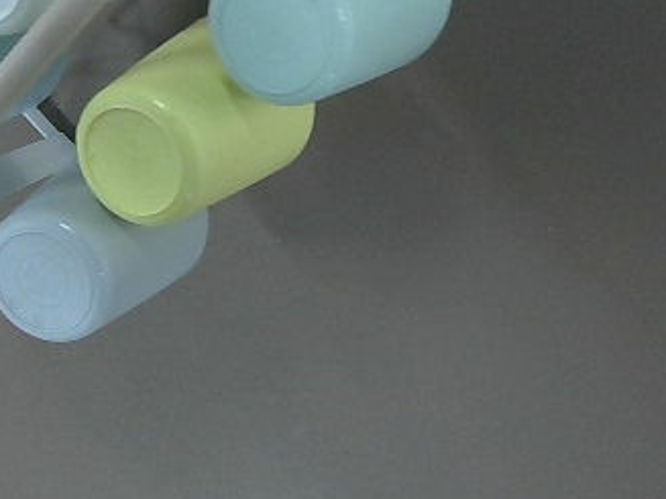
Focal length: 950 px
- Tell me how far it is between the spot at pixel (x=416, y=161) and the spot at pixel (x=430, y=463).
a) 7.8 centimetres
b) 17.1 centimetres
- b
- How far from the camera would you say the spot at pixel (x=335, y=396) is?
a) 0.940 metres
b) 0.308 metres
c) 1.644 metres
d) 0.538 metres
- d
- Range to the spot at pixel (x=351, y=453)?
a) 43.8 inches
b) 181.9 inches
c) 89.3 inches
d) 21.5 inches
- d
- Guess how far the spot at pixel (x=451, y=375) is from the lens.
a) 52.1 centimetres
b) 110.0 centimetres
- a
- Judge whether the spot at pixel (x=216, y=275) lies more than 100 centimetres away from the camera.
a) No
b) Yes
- a
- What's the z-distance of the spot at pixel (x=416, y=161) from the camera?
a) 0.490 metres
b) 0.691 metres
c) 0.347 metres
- a
